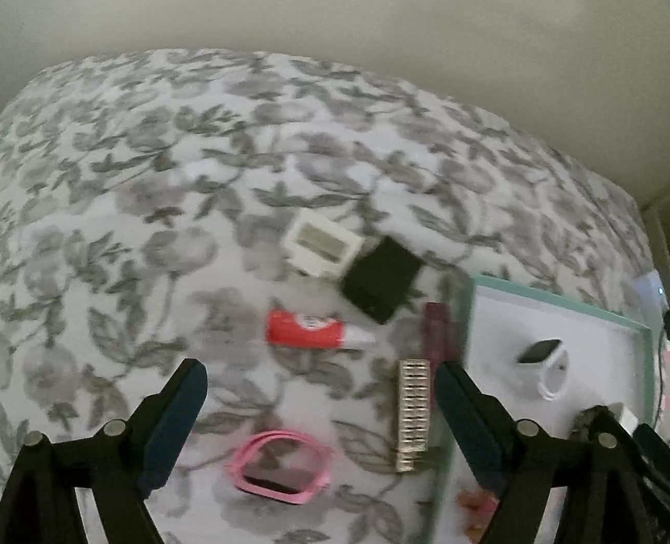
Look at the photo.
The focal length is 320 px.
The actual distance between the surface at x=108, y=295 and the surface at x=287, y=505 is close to 212 millimetres.
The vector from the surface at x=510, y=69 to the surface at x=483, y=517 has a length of 521 millimetres.
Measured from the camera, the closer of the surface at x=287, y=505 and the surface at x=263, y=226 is the surface at x=287, y=505.
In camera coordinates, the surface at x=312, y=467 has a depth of 184 millimetres.
